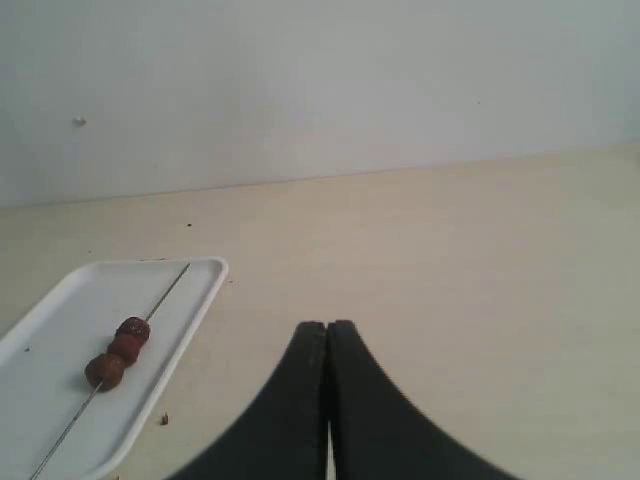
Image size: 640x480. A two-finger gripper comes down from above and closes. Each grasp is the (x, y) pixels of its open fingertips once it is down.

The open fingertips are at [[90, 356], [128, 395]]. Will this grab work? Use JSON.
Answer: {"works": true}

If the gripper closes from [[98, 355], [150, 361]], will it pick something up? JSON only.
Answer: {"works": true}

